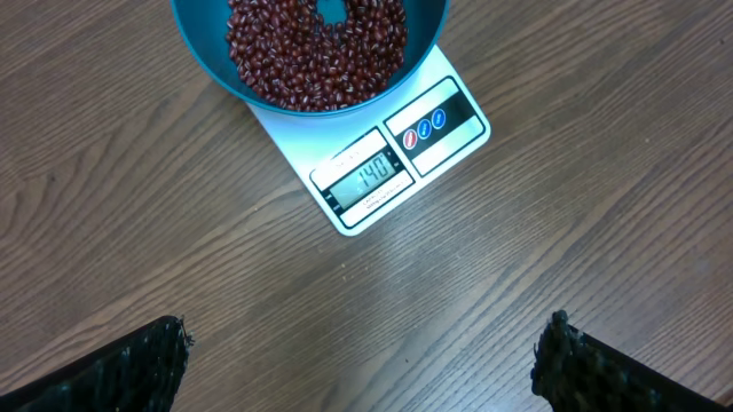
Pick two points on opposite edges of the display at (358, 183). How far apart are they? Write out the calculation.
Actual size ≈ 5.1 cm
Edge pixels: (336, 199), (388, 163)
Apparent size = √((388 − 336)² + (199 − 163)²) = 63 px
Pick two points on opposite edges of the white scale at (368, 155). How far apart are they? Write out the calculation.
Actual size ≈ 15.2 cm
Edge pixels: (298, 174), (451, 65)
Apparent size = √((451 − 298)² + (174 − 65)²) = 188 px
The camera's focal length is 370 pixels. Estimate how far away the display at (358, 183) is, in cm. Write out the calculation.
Depth = focal length × actual size ÷ apparent size = 370 × 5.1 ÷ 63 = 30.0 cm
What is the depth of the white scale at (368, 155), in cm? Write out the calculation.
Depth = focal length × actual size ÷ apparent size = 370 × 15.2 ÷ 188 = 29.9 cm
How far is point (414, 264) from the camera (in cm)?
31.7
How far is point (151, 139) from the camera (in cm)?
31.7
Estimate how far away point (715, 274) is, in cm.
32.2
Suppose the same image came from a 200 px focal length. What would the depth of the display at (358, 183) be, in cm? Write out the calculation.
Depth = focal length × actual size ÷ apparent size = 200 × 5.1 ÷ 63 = 16.2 cm
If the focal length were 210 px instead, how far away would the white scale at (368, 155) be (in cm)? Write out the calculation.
Depth = focal length × actual size ÷ apparent size = 210 × 15.2 ÷ 188 = 17.0 cm
